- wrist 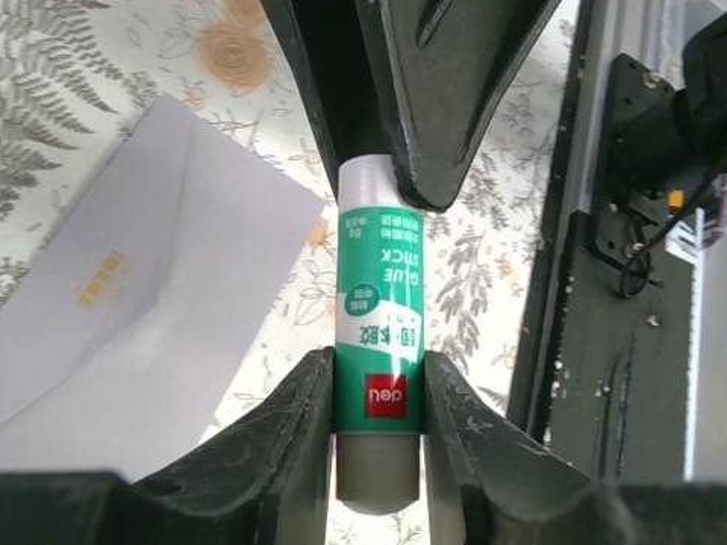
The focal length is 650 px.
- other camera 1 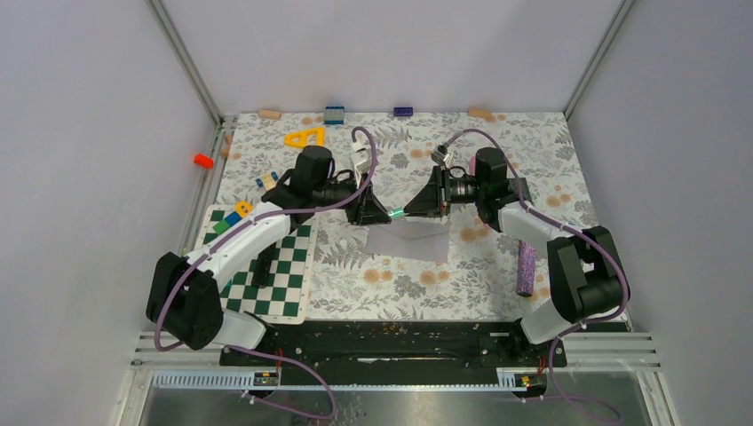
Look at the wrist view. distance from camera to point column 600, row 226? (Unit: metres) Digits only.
0.472
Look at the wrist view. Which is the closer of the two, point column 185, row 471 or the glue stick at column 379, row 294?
point column 185, row 471
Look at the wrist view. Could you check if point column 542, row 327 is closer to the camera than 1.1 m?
yes
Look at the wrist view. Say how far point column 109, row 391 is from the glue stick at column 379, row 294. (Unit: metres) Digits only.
0.222
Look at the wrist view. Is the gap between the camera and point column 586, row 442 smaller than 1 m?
yes
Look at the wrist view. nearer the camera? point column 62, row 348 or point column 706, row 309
point column 62, row 348
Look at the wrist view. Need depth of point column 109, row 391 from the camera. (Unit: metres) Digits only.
0.312
